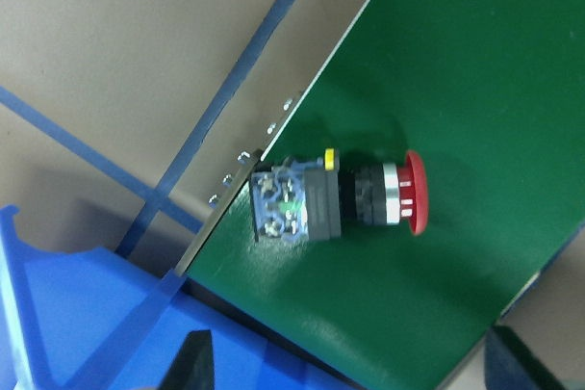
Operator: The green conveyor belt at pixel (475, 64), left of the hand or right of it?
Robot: Right.
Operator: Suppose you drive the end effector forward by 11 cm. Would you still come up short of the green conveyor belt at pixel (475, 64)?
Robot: No.
